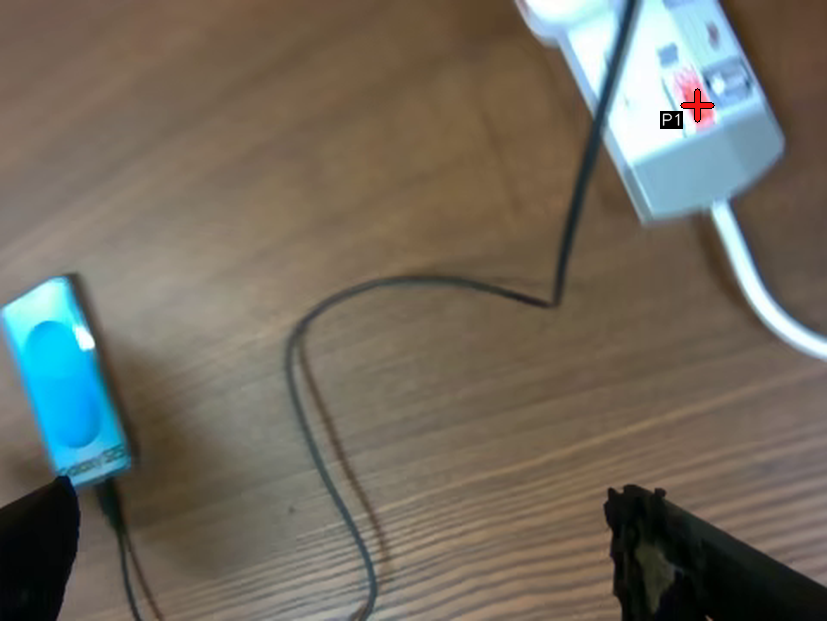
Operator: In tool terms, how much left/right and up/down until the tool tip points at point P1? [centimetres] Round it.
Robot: Right by 16 cm, up by 5 cm.
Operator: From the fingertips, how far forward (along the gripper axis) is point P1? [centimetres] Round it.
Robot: About 21 cm.
